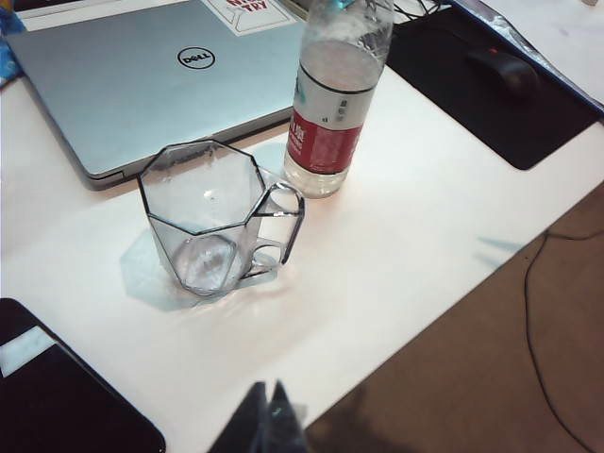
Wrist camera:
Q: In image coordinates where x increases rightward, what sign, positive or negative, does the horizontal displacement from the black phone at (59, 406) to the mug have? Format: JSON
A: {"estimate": "positive"}
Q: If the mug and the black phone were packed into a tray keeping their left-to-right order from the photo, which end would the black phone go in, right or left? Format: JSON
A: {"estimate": "left"}
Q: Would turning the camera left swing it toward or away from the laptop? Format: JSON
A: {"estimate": "toward"}
